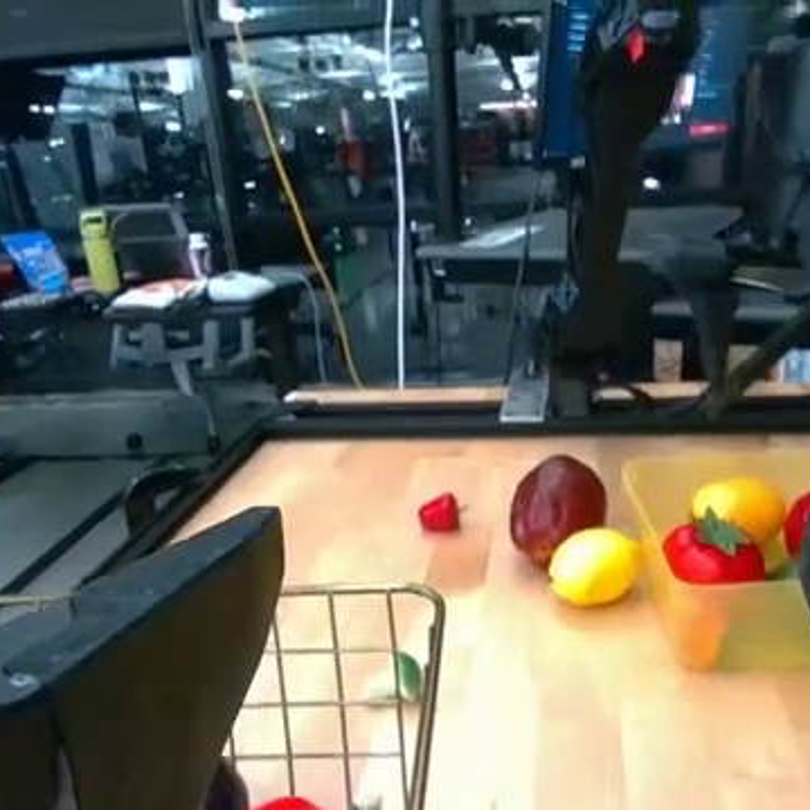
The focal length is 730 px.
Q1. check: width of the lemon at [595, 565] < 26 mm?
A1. Nope

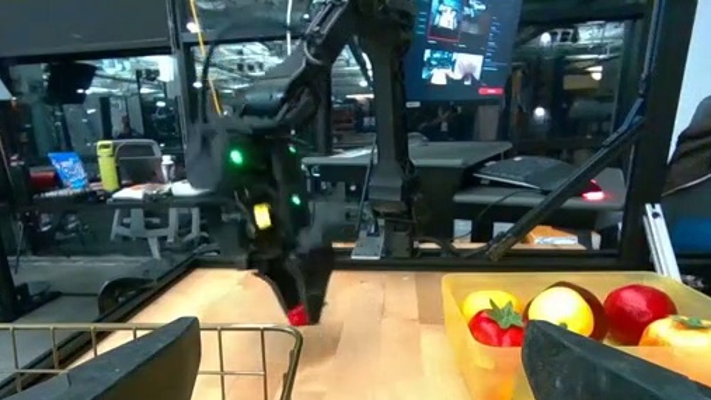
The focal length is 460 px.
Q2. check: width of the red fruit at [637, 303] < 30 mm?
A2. Nope

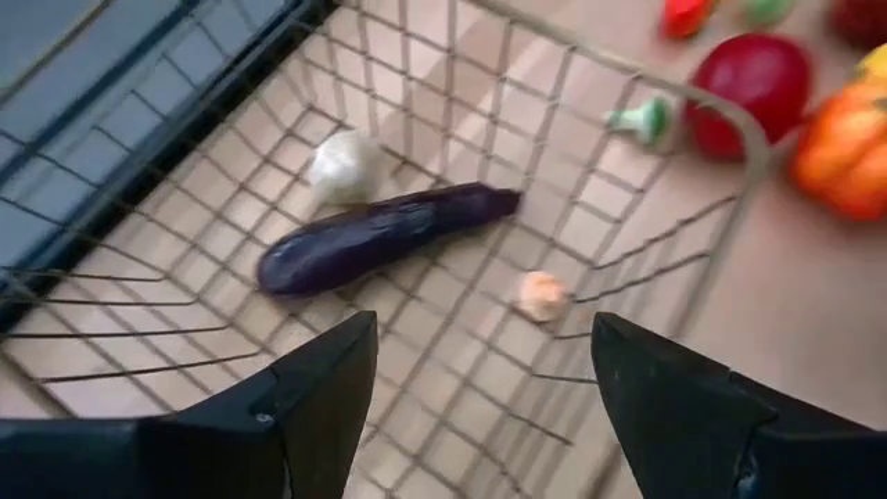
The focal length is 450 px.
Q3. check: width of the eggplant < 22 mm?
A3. Nope

